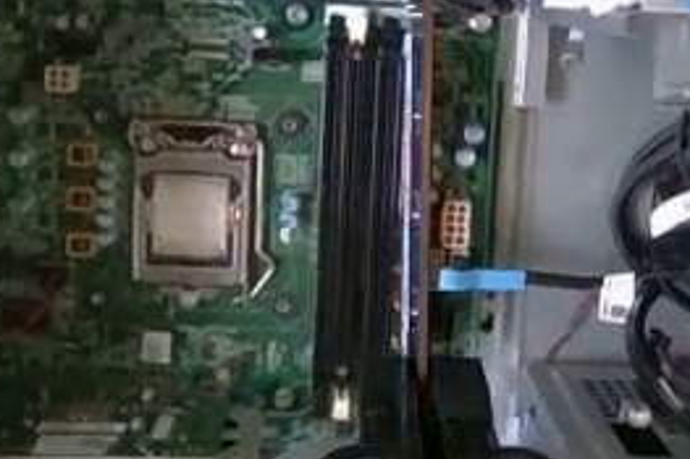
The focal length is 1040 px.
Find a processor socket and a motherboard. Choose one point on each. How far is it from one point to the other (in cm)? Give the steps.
Processor socket: pixel (195, 166), depth ≈ 41.1 cm
Motherboard: pixel (119, 140), depth ≈ 41.3 cm
Difference across the image ≈ 3.2 cm
Depth difference = 41.3 − 41.1 = 0.2 cm
Distance = √(difference across the image² + depth difference²) = √(3.2² + 0.2²) = 3.2 cm
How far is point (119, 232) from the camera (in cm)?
41.8
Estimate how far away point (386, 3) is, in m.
0.41
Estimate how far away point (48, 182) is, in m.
0.42
